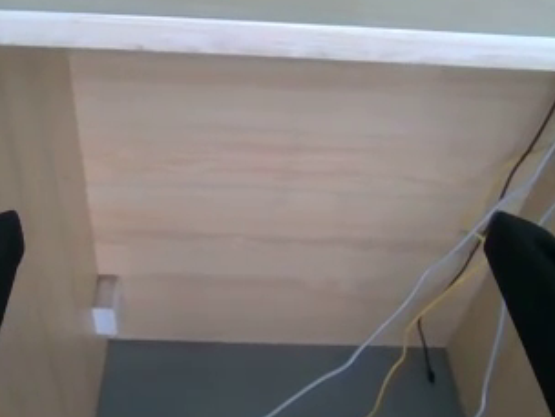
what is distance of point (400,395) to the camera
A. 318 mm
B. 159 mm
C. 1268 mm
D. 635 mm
C
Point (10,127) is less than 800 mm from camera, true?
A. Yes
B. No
A
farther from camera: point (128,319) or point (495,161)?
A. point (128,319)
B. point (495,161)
A
